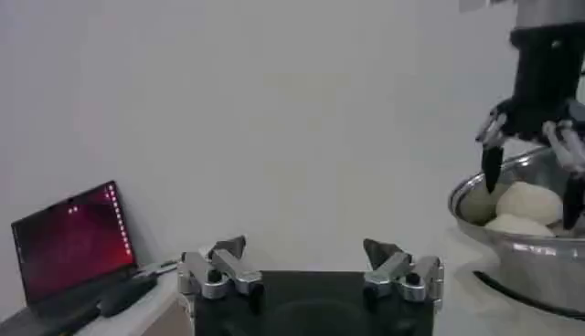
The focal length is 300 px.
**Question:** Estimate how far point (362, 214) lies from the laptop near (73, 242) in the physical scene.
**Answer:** 83 cm

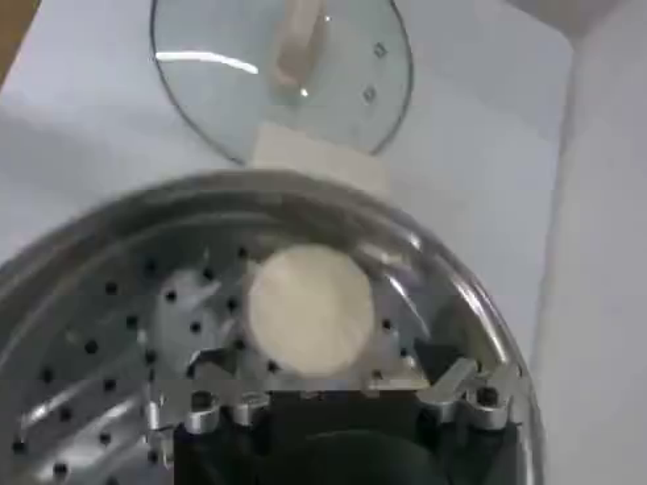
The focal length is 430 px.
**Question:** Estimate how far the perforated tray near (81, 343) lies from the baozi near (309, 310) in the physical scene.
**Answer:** 13 cm

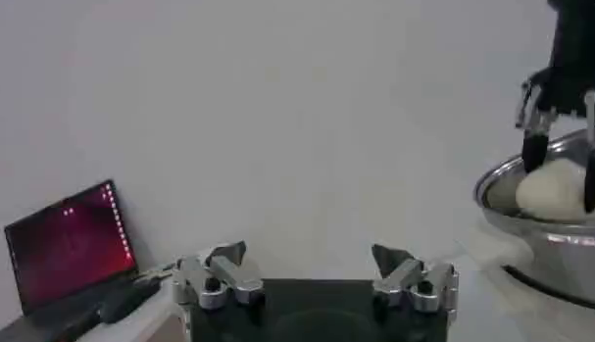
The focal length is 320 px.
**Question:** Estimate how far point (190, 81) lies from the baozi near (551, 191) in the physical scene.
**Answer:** 72 cm

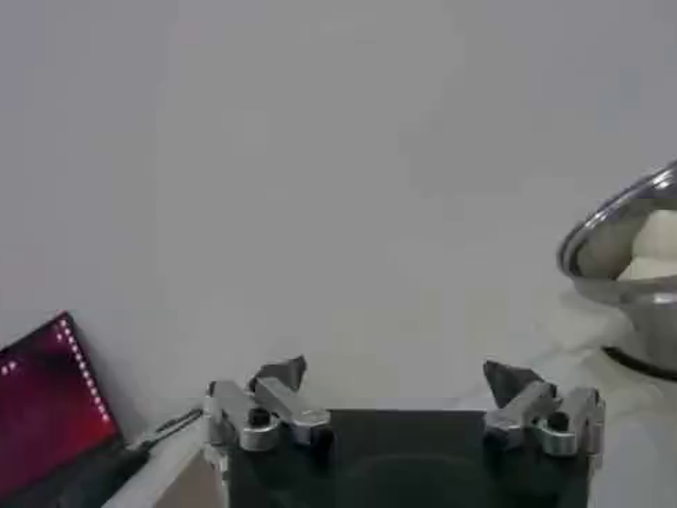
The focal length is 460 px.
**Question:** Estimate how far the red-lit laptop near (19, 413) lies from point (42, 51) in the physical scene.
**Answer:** 65 cm

